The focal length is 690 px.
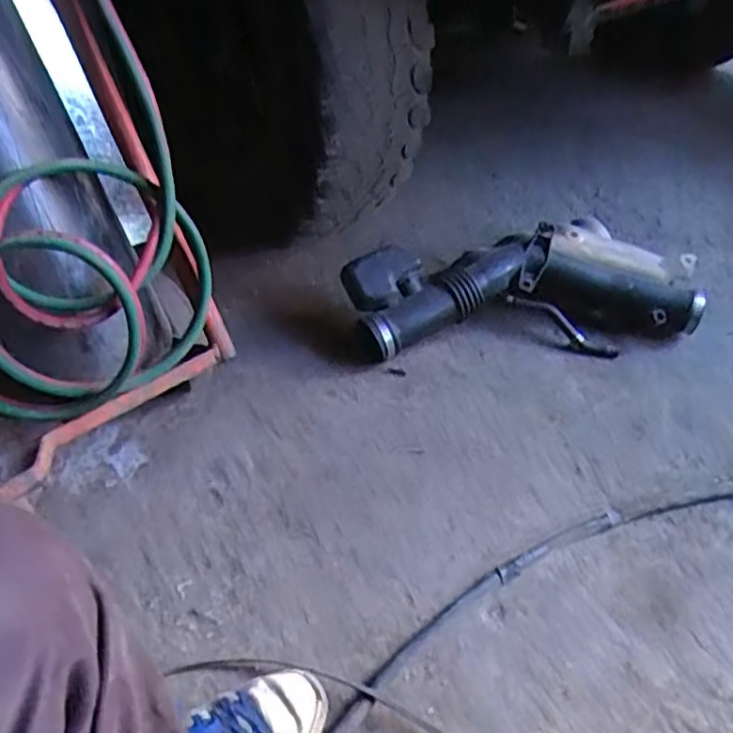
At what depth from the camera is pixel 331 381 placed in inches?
43.95

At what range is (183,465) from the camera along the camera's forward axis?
1008mm

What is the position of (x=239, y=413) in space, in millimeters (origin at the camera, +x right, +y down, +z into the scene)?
(-195, 73, 1066)

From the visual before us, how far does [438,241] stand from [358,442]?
589 millimetres

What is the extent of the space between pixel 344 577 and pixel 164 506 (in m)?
0.283

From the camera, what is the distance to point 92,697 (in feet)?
1.106

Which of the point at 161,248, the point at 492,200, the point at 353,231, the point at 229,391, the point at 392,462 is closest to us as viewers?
the point at 161,248

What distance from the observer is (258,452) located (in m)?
1.002

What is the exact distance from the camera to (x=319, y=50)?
875 millimetres

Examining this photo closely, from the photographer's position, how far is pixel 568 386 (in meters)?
1.089

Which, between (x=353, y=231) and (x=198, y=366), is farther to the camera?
(x=353, y=231)

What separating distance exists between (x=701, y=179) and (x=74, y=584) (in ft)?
5.406

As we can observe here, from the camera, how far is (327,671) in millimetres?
758

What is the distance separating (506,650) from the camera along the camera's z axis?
0.766 m

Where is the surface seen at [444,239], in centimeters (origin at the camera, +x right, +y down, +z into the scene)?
(16.4, -26.6, 144.8)

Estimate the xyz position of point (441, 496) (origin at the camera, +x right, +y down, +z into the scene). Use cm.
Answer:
(10.0, 17.4, 92.6)

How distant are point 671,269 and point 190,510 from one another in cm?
88.7

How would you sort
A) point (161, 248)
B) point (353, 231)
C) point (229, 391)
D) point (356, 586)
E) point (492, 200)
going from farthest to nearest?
1. point (492, 200)
2. point (353, 231)
3. point (229, 391)
4. point (356, 586)
5. point (161, 248)

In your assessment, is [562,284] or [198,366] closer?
[198,366]

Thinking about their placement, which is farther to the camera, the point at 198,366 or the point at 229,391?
the point at 229,391

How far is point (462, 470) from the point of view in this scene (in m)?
0.954

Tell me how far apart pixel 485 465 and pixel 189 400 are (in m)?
0.472

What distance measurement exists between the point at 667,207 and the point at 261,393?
100.2 cm
